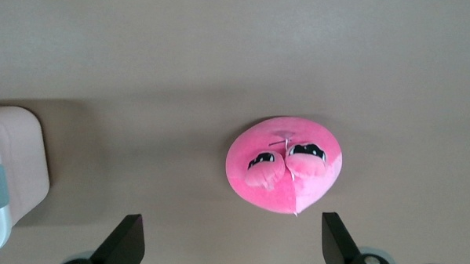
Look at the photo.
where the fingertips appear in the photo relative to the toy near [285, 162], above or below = Below.
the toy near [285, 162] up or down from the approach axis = Down.
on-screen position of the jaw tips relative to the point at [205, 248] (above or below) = Above.
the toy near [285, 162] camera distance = 40.5cm.
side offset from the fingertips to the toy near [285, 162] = 5.6cm to the right.
